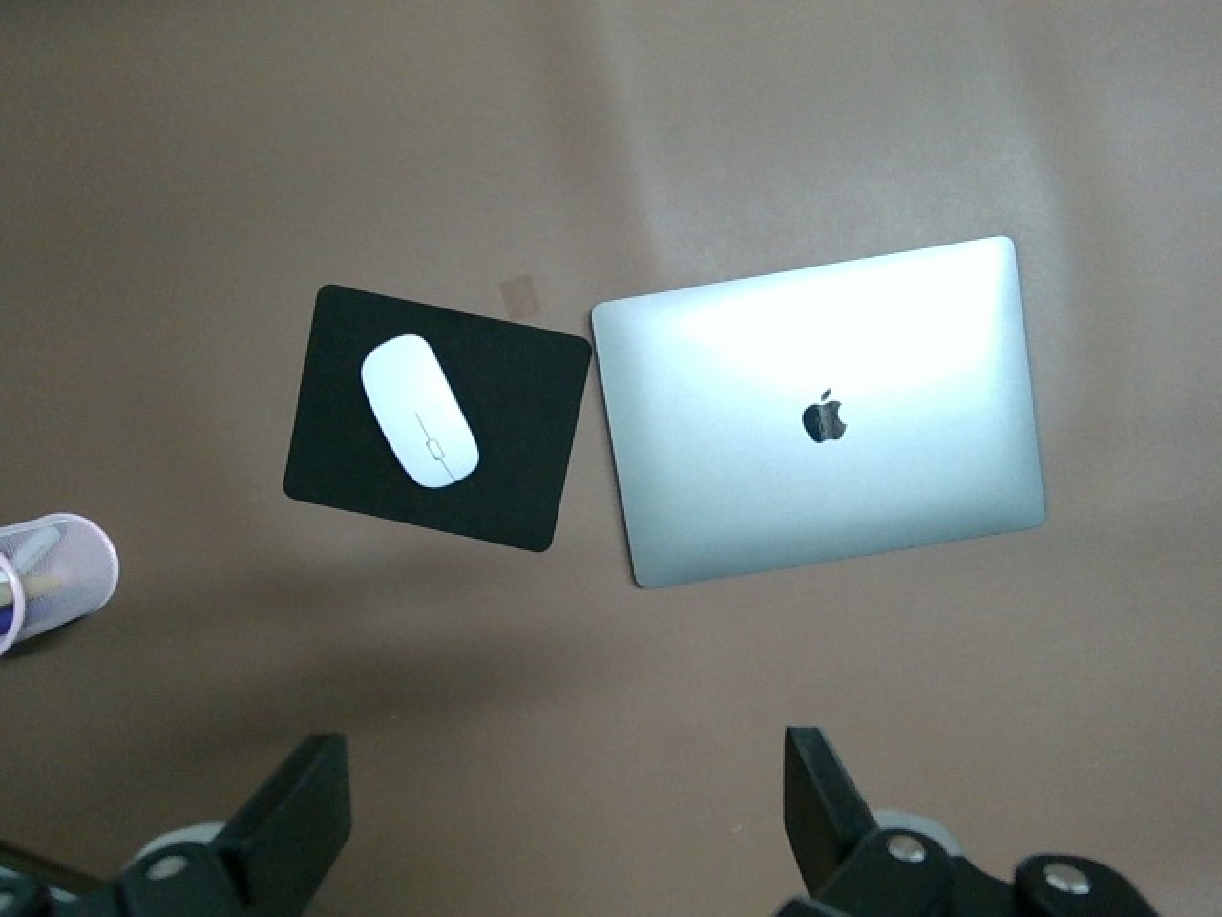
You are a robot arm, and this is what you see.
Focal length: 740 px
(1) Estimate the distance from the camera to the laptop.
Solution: around 20.9 inches
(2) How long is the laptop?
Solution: around 11.9 inches
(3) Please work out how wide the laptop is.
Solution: around 8.3 inches
